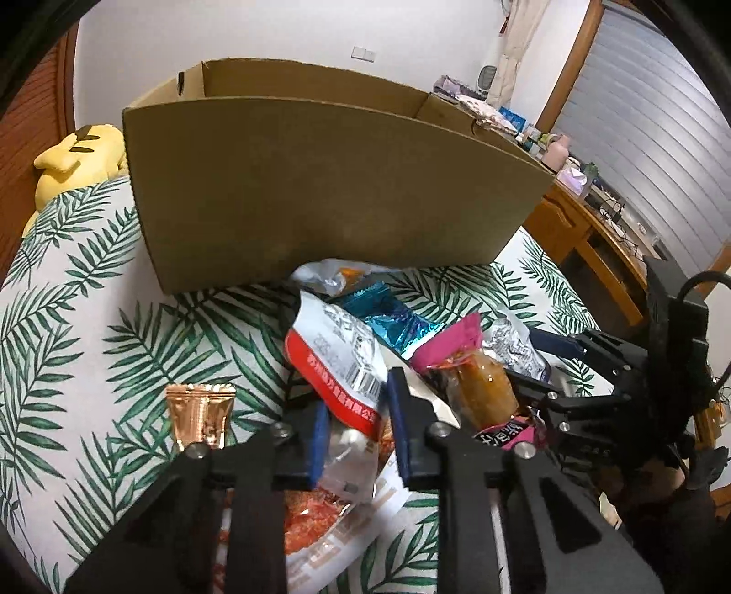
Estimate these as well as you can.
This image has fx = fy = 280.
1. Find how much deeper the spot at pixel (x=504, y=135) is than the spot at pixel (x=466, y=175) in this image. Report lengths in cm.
117.2 cm
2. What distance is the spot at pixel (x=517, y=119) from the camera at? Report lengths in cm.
139.6 cm
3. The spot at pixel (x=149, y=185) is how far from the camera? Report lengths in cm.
9.4 cm
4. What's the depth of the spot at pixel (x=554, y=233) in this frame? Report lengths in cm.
113.2 cm
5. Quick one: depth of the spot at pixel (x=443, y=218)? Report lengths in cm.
19.3 cm
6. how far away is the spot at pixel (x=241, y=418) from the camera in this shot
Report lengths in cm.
12.7 cm
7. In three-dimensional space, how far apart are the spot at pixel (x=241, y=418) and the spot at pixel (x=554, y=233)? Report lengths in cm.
148.7 cm
